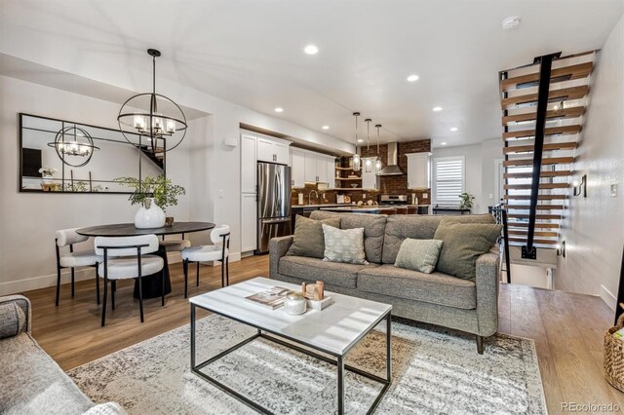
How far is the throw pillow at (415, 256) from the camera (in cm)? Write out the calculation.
Opposite edges: (398, 249), (438, 258)
Actual span ≈ 34.1 cm
Span in pixels = sqrt((438 - 398)^2 + (258 - 249)^2) = 41 px
Focal length ≈ 300 px
Distance from the camera = focal length * actual span / span in pixels = 300 * 34.1 / 41 = 249.5 cm
